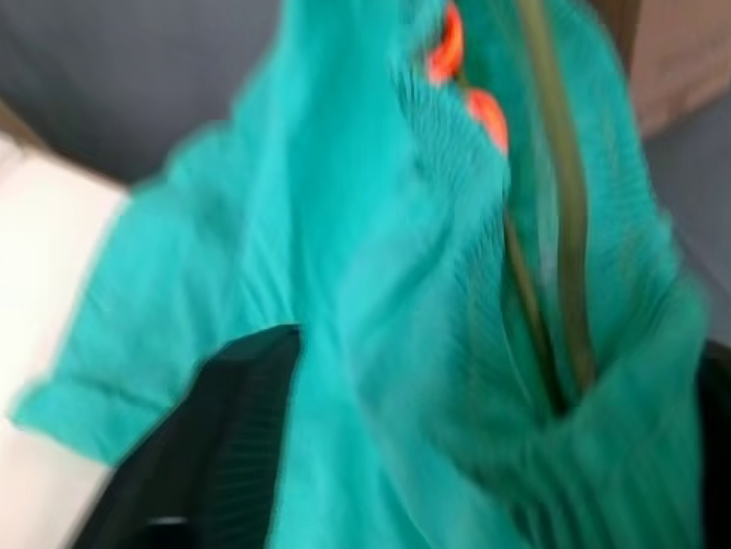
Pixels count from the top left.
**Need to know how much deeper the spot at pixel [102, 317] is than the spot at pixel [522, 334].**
Approximately 20.6 centimetres

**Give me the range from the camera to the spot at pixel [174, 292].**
Approximately 28.3 centimetres

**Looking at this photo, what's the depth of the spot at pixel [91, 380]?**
Approximately 28.1 centimetres

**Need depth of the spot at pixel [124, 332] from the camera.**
Approximately 28.6 centimetres

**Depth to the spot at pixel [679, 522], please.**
Approximately 6.8 centimetres

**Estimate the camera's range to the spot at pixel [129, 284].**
Approximately 30.0 centimetres

